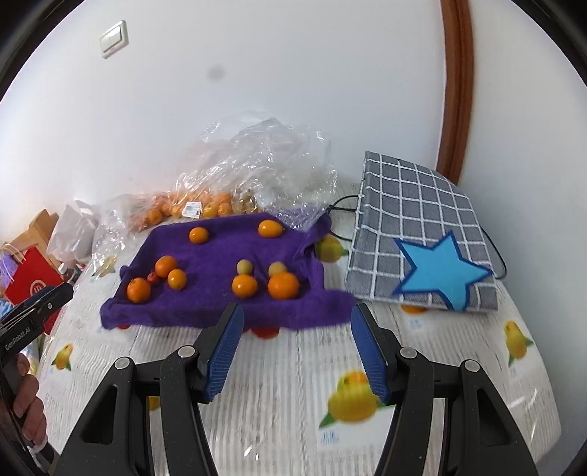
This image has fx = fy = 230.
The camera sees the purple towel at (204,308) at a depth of 25.7 centimeters.
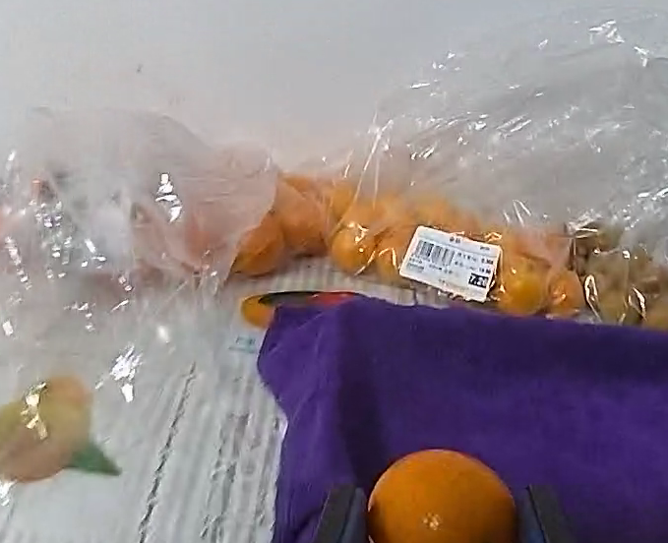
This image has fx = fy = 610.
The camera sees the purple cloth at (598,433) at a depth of 27.7 centimeters.
